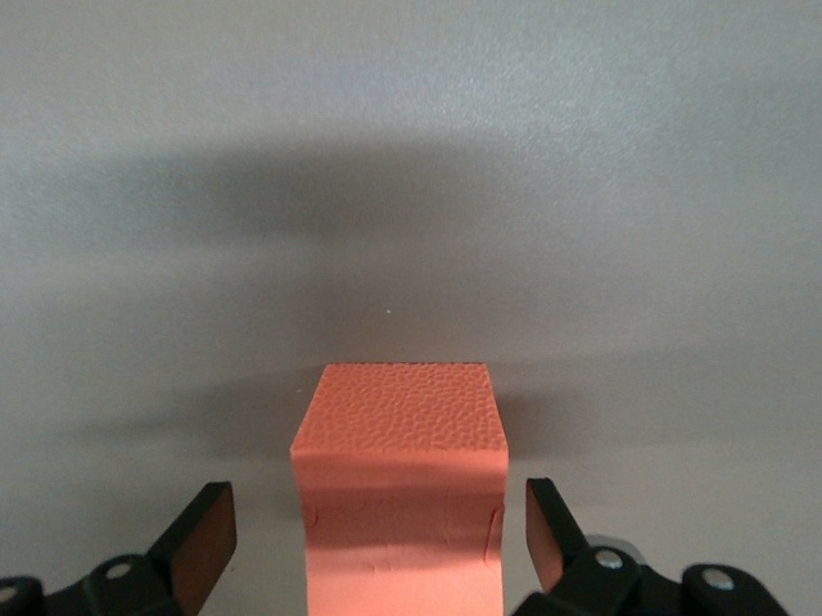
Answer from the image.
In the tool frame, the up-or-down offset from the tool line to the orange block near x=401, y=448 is 27 millimetres up.
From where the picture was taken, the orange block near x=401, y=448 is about 130 millimetres away.
